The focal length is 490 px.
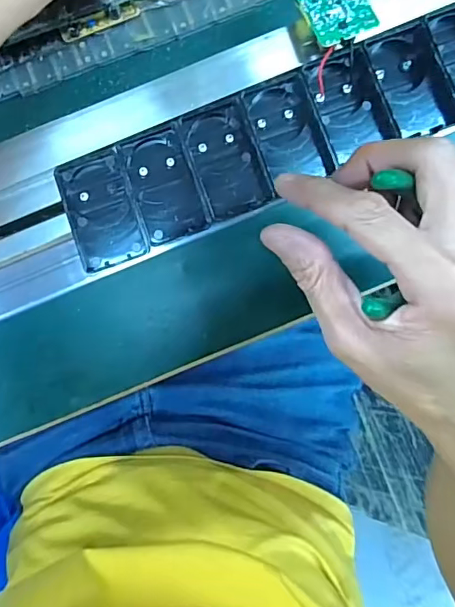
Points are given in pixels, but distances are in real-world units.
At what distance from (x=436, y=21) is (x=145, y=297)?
0.928 feet

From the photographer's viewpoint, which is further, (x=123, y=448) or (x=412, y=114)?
(x=123, y=448)

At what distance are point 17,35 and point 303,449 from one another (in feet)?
1.57

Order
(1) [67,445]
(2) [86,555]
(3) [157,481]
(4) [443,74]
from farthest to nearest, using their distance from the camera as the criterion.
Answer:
(1) [67,445], (3) [157,481], (2) [86,555], (4) [443,74]

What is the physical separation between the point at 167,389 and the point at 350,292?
33.6 cm

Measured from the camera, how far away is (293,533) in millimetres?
506

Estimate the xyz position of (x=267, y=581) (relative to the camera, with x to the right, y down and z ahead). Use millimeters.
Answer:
(24, 196, 429)

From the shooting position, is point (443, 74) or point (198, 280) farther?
point (198, 280)

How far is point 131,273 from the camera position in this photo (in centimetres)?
37.8

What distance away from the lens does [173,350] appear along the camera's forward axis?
39.5 cm

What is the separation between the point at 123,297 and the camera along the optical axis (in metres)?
0.38

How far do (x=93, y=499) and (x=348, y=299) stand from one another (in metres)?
0.35

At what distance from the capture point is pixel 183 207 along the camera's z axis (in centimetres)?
32.3

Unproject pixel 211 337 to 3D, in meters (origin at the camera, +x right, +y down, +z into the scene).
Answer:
(-0.015, 0.022, 0.402)

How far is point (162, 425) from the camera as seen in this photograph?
21.30 inches

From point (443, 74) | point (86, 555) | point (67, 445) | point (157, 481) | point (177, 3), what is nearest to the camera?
point (443, 74)

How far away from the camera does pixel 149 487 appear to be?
47.5 cm

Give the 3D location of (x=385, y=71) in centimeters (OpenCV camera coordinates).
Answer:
(10.4, -15.4, 31.4)

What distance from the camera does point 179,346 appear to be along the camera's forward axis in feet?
1.30

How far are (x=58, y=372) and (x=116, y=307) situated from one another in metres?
0.07

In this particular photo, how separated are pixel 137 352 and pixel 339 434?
28.7 cm

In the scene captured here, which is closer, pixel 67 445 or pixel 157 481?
pixel 157 481

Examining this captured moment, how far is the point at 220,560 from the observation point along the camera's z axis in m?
0.42
